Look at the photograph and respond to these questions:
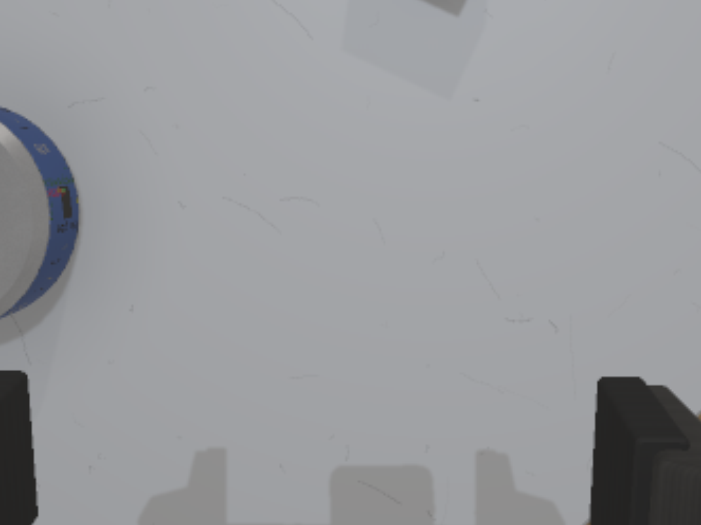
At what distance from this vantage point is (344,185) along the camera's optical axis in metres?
0.317

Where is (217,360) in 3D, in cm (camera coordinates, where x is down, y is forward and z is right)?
(3.8, 33.1, -5.2)

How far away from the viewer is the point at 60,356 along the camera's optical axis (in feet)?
1.099

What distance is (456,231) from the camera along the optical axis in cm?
31.6

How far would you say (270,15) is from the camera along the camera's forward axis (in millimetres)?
309

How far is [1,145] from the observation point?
28.8 cm

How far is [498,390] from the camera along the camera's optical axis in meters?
0.324

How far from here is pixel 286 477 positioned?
13.20 inches

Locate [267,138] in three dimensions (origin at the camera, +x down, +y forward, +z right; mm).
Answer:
(-48, 316, -32)

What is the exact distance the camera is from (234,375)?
33.1 cm

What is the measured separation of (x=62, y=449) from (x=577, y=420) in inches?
7.97

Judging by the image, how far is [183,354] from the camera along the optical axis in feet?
1.087

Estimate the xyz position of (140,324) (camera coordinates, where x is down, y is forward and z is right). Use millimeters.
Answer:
(24, 331, -82)
